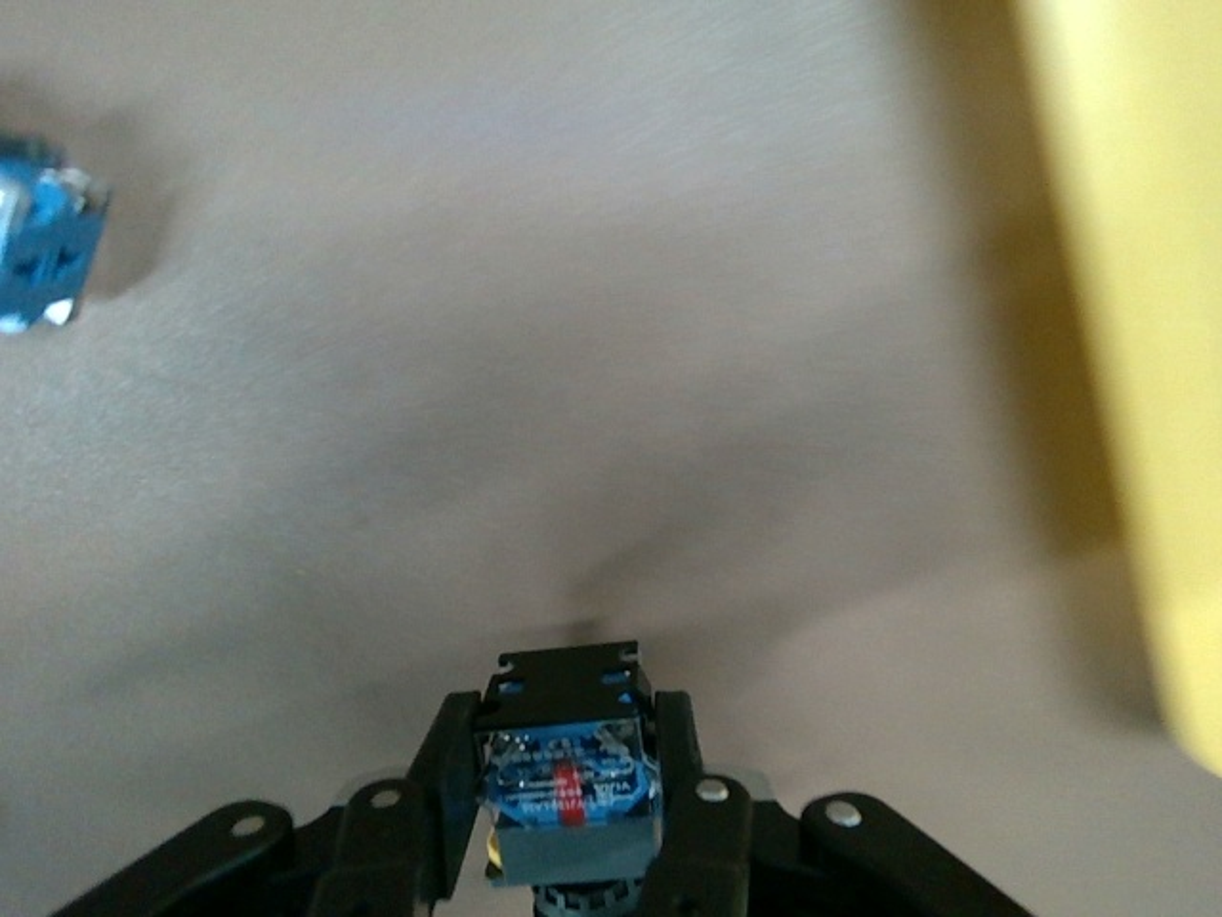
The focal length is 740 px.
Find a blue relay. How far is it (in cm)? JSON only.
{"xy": [52, 209], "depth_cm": 13.8}
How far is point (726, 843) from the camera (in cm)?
10.0
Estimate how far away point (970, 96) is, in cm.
14.6
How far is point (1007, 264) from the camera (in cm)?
15.8
